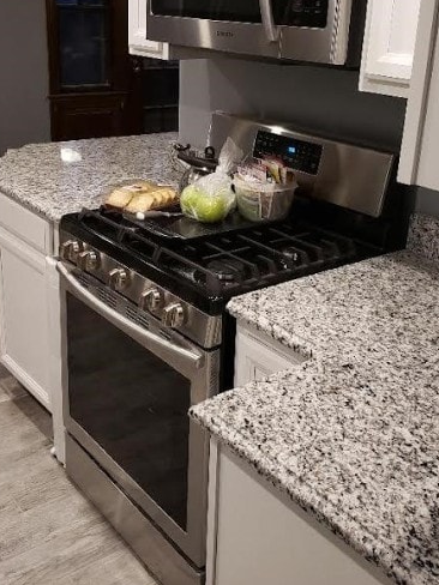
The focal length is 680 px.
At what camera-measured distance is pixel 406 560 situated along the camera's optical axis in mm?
854

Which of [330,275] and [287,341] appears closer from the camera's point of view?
[287,341]

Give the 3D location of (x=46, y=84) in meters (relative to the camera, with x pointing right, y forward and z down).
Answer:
(-1.36, 5.19, -1.63)

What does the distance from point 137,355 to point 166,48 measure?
3.21ft

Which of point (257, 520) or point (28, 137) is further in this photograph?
point (28, 137)

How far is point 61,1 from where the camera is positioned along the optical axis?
516 centimetres

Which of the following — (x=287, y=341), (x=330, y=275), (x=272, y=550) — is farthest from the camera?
(x=330, y=275)

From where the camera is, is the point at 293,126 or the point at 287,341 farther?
the point at 293,126

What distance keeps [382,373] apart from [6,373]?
2.08 meters

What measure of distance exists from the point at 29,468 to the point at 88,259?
36.3 inches

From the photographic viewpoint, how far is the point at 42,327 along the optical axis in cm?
235

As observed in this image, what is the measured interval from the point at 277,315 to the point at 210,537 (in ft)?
1.46

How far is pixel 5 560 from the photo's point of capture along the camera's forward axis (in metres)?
2.01

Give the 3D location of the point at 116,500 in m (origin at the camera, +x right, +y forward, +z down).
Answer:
(-0.30, 2.03, 0.60)

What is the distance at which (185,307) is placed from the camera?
1.54m

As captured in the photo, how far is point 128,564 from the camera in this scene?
202 centimetres

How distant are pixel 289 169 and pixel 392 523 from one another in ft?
4.22

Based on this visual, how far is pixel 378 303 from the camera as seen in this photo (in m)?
1.51

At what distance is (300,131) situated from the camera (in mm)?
2006

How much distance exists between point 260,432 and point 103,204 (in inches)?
43.0

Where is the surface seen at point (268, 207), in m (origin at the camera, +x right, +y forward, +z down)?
(0.13, 1.86, -0.23)

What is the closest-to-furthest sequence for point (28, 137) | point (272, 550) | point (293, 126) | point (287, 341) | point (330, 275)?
1. point (272, 550)
2. point (287, 341)
3. point (330, 275)
4. point (293, 126)
5. point (28, 137)

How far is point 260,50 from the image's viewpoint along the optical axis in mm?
1642
